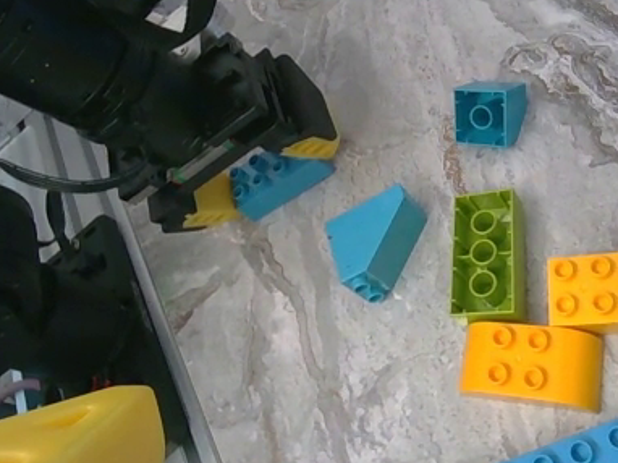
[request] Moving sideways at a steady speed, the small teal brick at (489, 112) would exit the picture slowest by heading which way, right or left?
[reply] left
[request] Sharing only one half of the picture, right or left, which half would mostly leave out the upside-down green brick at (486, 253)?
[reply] left
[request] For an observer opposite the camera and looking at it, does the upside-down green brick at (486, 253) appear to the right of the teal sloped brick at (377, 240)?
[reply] no
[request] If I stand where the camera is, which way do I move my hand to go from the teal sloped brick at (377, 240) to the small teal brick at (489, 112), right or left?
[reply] right
